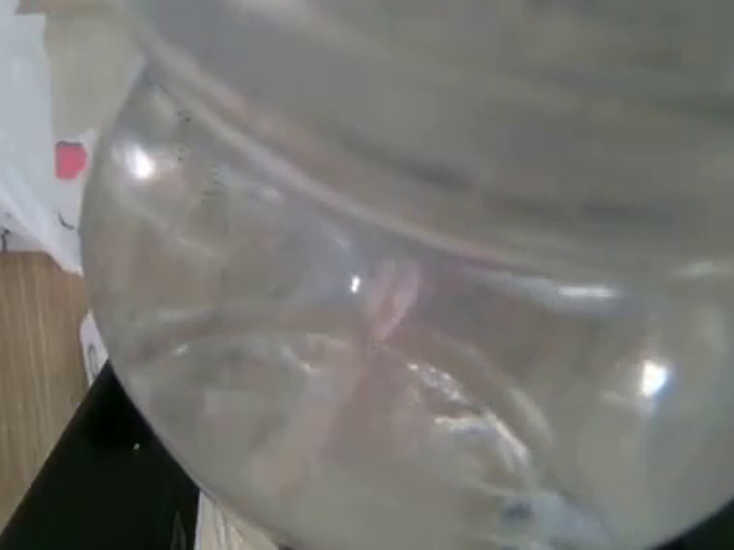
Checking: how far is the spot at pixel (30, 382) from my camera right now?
From the viewpoint of this photo, the spot at pixel (30, 382) is 30.4 centimeters away.

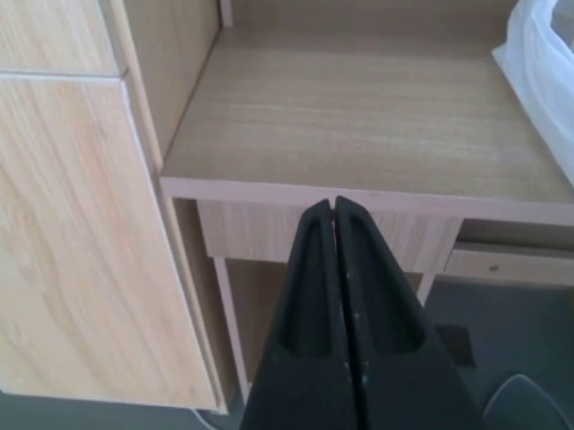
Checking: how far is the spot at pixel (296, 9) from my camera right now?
From the viewpoint of this photo, the spot at pixel (296, 9) is 74.3 centimeters away.

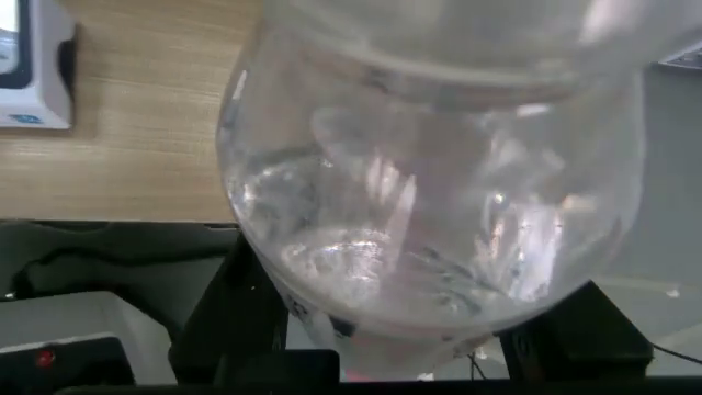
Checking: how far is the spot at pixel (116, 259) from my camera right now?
From the viewpoint of this photo, the spot at pixel (116, 259) is 98.9 centimeters away.

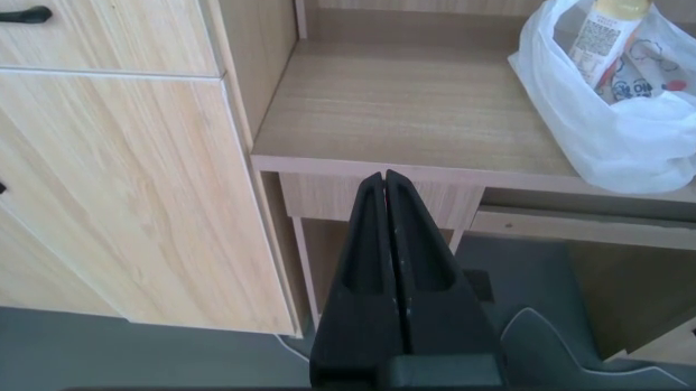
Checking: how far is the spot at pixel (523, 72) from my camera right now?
From the viewpoint of this photo, the spot at pixel (523, 72) is 54.1 centimeters away.

